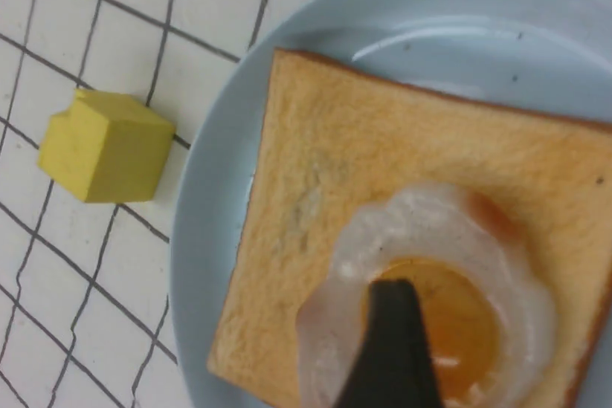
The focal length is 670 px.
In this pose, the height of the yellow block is 33mm.
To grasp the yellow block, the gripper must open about 48mm.
